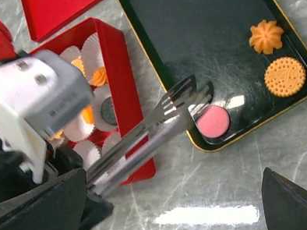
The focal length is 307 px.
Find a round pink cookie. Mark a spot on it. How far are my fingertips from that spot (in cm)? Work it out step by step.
Where the fingertips would meet: pixel (171, 177), depth ≈ 14.9 cm
Round pink cookie: pixel (213, 122), depth ≈ 41.5 cm
Forward = object depth - fingertip depth = 41.5 - 14.9 = 26.6 cm
Right of the fingertips ≈ 4.7 cm
Down from the fingertips ≈ -4.1 cm
Distance = sqrt(forward^2 + right^2 + down^2) = sqrt(26.6^2 + 4.7^2 + (-4.1)^2) = 27.3 cm
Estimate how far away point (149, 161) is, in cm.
45.5
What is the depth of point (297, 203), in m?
0.10
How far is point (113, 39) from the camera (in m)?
0.46
